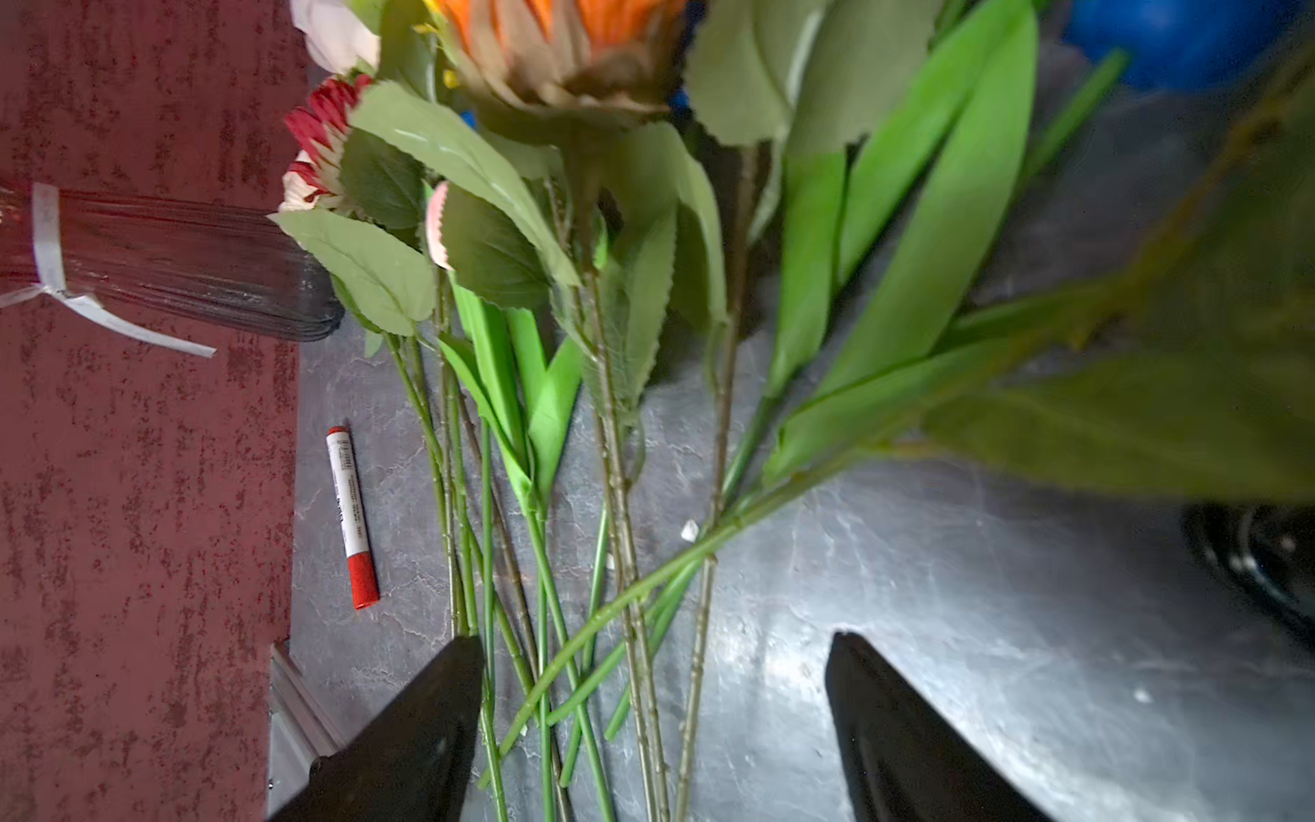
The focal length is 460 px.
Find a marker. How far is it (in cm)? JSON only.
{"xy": [340, 440], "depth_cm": 39.3}
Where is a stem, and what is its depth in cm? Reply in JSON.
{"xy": [687, 760], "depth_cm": 18.5}
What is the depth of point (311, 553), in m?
0.46
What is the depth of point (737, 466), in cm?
17.2
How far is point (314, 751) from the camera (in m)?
0.44
